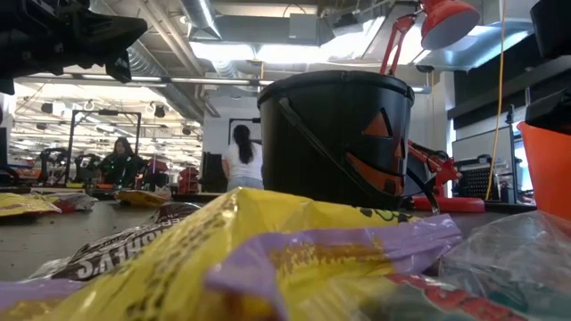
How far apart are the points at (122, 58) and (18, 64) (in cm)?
13.4
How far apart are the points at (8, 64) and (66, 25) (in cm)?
10.2
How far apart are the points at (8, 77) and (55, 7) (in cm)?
12.0
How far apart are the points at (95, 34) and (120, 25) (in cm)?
3.4
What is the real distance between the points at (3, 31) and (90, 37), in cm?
11.3
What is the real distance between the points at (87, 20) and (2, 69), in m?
0.130
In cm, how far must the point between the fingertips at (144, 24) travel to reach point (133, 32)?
1.8
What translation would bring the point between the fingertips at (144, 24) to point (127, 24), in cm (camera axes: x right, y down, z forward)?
-1.7, 0.4, -0.9
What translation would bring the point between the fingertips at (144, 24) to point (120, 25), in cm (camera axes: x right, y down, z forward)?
-2.4, 0.6, -1.1
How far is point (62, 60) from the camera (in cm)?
37.5
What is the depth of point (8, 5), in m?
0.289
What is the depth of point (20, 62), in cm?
36.9
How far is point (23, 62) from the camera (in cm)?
37.0
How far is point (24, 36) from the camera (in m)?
0.357
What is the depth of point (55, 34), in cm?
35.6
